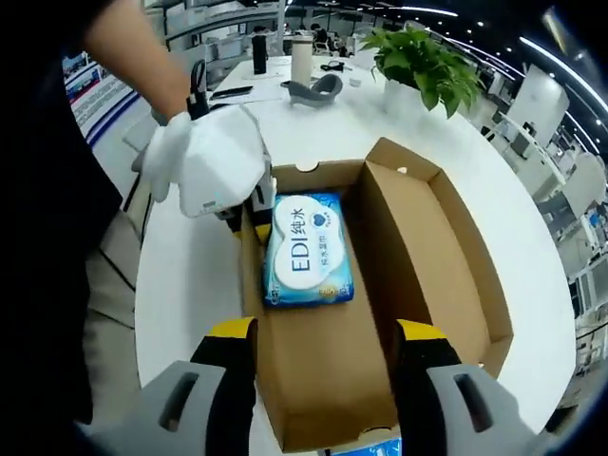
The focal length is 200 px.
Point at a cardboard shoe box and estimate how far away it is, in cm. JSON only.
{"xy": [421, 261], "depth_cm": 18.3}
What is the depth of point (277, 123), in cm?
44.4
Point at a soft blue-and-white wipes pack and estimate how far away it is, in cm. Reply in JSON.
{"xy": [307, 268], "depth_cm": 19.7}
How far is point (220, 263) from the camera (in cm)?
25.3
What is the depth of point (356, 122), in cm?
47.5
